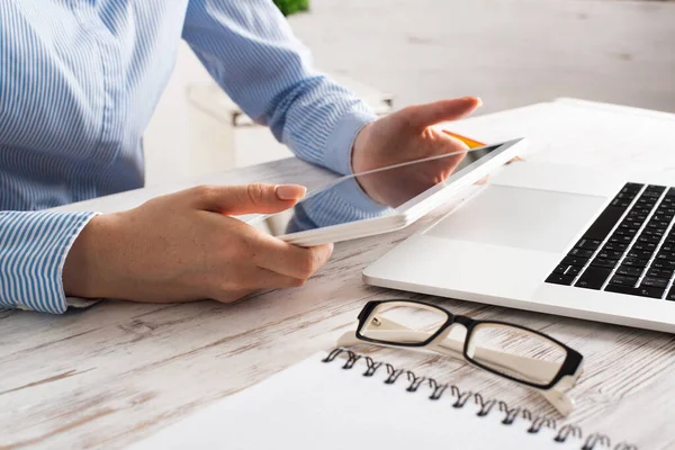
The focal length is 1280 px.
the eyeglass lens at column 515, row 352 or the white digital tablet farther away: the white digital tablet
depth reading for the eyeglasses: 742 mm
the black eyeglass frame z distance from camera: 731 mm
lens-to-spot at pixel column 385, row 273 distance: 851 mm
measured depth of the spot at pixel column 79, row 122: 1097 mm
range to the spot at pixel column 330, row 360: 744 mm
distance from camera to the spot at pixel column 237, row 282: 816 mm
